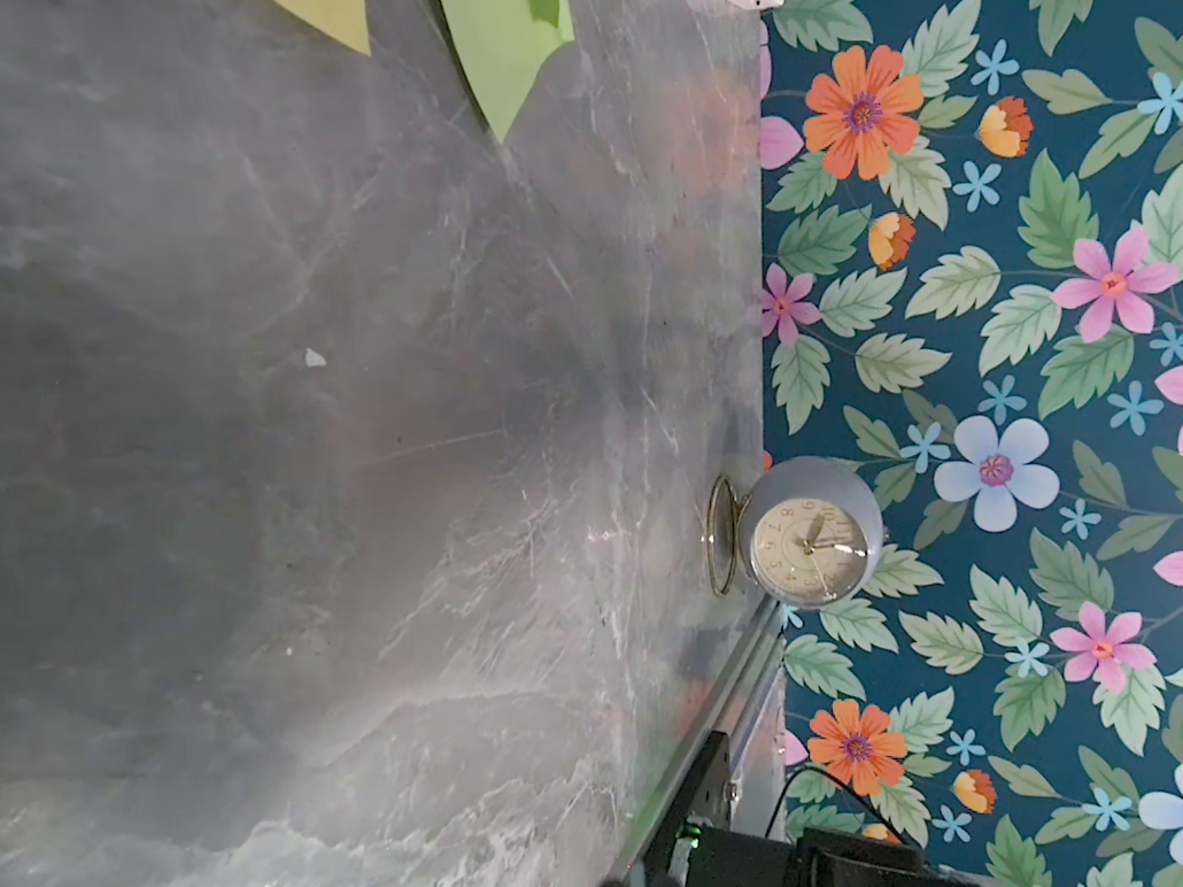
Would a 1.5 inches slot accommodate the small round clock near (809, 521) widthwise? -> Nope.
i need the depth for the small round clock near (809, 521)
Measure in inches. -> Roughly 18.3 inches.
